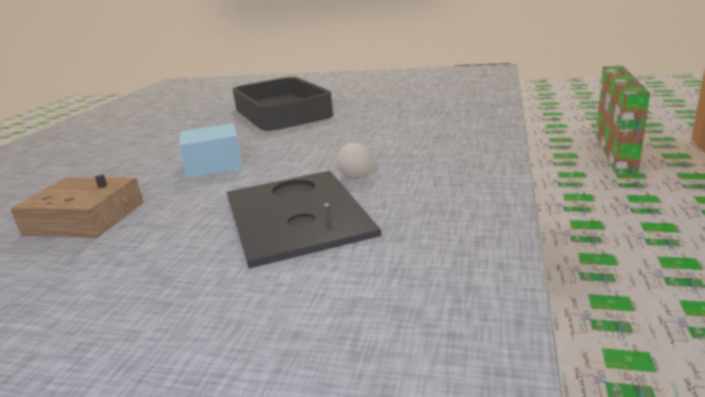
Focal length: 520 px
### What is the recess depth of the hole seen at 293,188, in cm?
Approx. 0.5 cm

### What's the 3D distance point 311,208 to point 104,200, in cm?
Approx. 22.8 cm

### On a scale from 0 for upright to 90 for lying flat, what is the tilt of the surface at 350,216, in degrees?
Approx. 90 degrees

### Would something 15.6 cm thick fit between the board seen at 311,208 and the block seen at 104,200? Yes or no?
No

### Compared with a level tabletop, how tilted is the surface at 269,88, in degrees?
Approx. 90 degrees

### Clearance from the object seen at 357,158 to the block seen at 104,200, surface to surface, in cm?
Approx. 24.0 cm

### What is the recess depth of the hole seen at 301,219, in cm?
Approx. 0.3 cm

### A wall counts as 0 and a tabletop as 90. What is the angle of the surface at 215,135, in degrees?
Approx. 88 degrees

